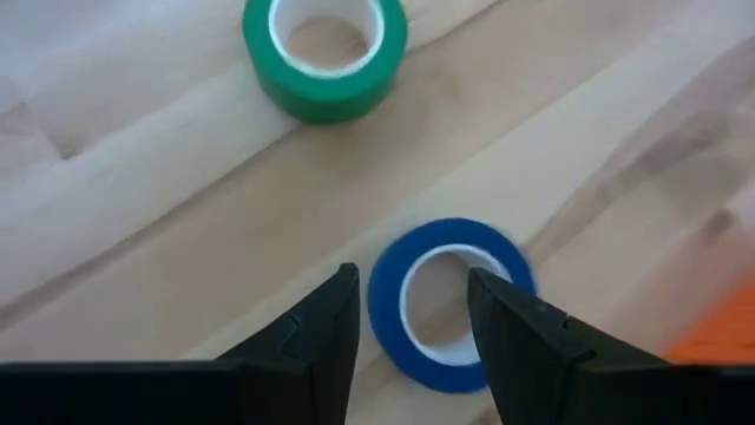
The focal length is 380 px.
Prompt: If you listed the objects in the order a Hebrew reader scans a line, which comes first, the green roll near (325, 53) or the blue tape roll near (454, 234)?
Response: the blue tape roll

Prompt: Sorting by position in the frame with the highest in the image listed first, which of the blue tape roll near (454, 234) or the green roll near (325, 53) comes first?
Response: the green roll

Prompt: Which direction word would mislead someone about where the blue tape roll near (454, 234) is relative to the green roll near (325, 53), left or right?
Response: left

